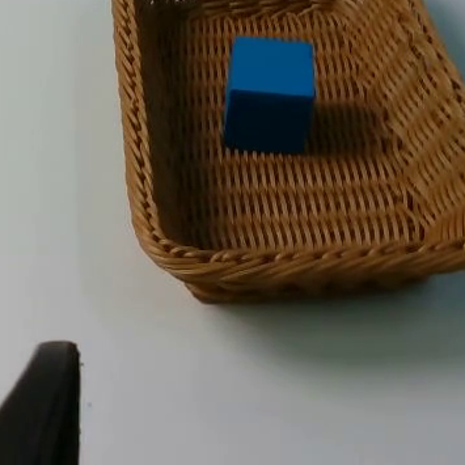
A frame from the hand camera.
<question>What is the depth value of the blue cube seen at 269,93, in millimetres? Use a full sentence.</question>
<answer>The camera is separated from the blue cube seen at 269,93 by 477 millimetres.</answer>
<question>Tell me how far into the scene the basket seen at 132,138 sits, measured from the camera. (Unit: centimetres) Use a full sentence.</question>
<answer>The basket seen at 132,138 appears at a camera distance of 45.4 centimetres.</answer>
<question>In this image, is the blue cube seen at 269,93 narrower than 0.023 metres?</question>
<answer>nope</answer>
